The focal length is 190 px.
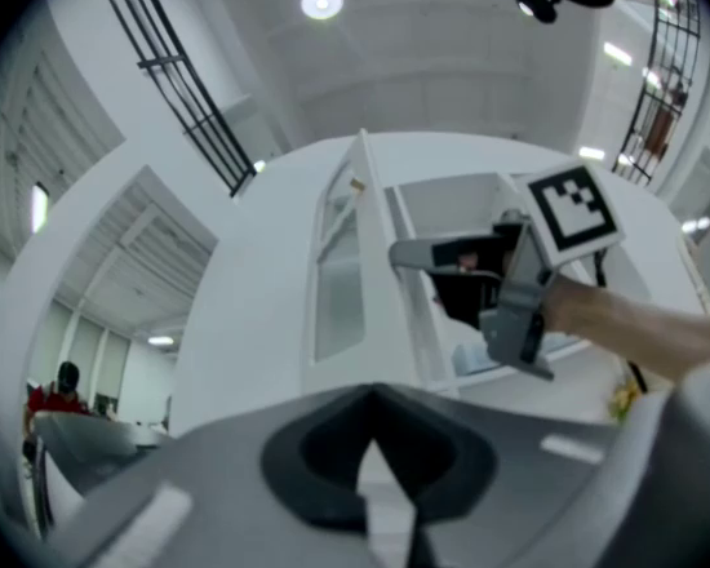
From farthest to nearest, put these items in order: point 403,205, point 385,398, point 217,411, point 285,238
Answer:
point 285,238 → point 217,411 → point 403,205 → point 385,398

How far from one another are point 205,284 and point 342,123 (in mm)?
4467

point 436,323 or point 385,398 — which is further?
point 436,323

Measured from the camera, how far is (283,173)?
1.668 m

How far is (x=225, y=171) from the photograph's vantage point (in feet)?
5.856

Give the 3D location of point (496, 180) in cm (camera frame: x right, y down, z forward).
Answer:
(52.6, -40.0, 57.7)

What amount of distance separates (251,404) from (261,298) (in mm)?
456

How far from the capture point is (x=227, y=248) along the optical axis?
1.231 meters

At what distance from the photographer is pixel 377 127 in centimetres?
375.7

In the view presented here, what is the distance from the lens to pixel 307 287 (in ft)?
1.612

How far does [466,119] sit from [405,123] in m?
1.509

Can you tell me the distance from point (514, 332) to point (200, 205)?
1789 millimetres

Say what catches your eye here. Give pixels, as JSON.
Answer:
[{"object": "open door", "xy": [344, 269]}]

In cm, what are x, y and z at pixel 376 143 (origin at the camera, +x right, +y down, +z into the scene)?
(17.2, -125.6, 151.8)

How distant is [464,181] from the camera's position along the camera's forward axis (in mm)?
603

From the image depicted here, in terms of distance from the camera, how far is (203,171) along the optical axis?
1207 mm

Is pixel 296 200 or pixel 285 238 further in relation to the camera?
pixel 296 200

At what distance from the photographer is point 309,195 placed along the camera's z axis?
1259 mm
